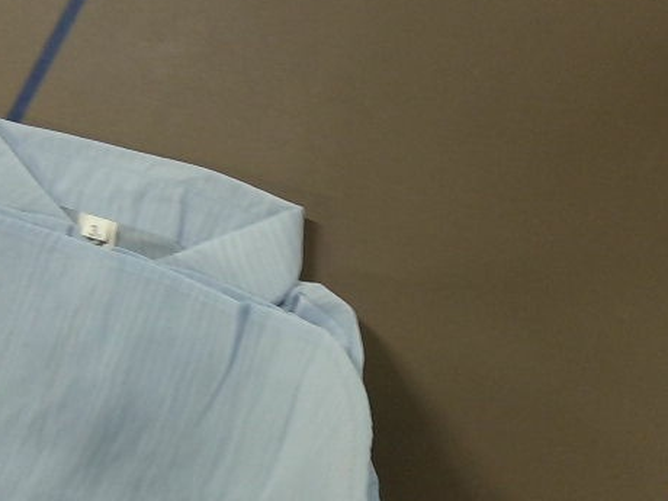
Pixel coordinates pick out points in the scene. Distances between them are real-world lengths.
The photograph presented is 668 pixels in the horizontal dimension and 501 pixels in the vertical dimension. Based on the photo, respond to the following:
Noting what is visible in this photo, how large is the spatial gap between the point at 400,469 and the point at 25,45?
0.32m

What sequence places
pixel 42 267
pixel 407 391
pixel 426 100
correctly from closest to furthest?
1. pixel 407 391
2. pixel 426 100
3. pixel 42 267

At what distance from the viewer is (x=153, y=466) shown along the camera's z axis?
13.13 inches

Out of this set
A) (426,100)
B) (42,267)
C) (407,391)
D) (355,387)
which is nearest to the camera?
(355,387)

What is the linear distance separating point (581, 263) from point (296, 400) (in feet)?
0.49

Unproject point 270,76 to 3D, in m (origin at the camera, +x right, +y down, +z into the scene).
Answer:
(-0.034, -0.093, 0.361)

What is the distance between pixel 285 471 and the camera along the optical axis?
0.31 m

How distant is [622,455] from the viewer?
0.979 feet

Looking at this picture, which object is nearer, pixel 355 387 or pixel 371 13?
pixel 355 387

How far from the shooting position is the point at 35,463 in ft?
1.14

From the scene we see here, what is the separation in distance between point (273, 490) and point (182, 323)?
9.5cm

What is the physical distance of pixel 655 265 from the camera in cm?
30.9

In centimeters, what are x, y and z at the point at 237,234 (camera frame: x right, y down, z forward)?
(-4.9, -0.8, 34.0)

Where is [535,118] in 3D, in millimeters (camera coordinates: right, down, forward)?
(97, -64, 331)

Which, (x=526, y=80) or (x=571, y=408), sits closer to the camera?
(x=571, y=408)

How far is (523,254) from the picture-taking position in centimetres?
32.1

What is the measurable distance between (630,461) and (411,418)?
97 mm

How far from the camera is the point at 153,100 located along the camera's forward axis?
0.37m

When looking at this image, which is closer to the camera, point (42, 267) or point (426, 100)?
point (426, 100)

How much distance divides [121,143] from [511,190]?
0.21m

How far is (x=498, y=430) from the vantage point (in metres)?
0.31

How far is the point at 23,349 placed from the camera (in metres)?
0.36

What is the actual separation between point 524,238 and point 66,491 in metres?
0.27
